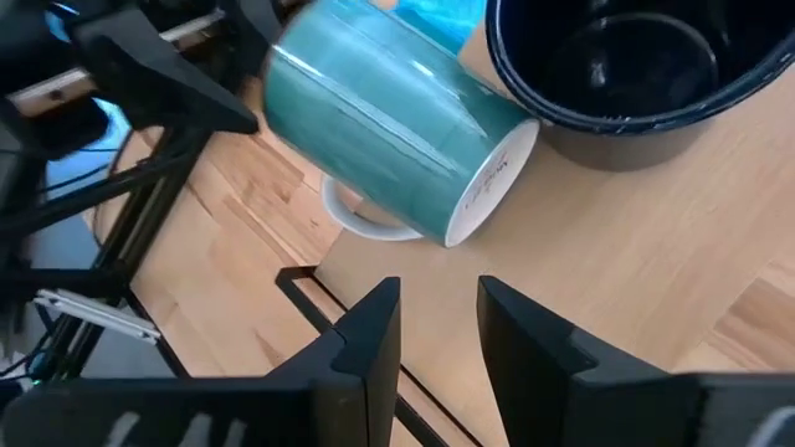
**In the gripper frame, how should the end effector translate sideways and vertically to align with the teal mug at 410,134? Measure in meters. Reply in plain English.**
Shift 0.01 m left and 0.03 m up.

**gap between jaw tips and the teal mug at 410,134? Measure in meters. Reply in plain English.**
About 0.08 m straight-line.

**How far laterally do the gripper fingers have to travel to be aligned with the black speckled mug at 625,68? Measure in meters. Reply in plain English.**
That's 0.11 m right.

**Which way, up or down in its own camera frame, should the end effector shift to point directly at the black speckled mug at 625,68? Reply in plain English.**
Nudge it up.

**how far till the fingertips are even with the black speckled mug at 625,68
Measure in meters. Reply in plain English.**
That'd be 0.14 m.

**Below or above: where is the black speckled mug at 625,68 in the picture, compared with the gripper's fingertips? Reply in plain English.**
The black speckled mug at 625,68 appears above the gripper's fingertips in the picture.

